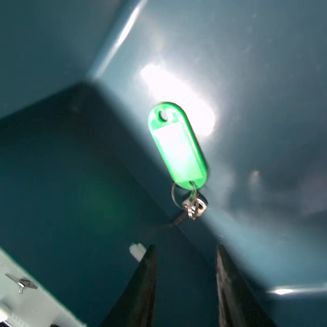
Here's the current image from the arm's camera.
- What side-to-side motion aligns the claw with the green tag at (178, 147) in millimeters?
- 3 mm to the left
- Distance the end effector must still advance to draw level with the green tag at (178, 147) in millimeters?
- Around 46 mm
